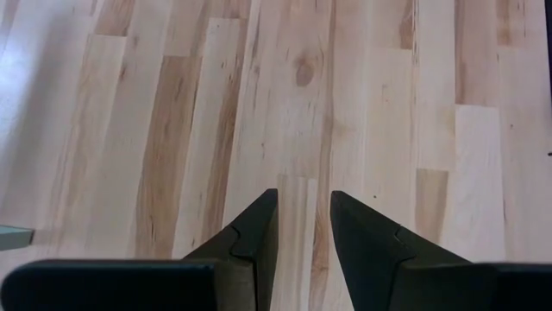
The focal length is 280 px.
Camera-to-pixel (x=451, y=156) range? About 27 centimetres
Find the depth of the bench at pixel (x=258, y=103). About 29 centimetres
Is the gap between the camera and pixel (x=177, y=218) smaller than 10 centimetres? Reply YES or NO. NO
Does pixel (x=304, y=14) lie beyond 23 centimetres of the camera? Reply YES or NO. YES
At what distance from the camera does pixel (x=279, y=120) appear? About 29 centimetres
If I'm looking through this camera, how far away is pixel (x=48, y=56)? About 31 centimetres
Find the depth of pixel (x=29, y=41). About 31 centimetres
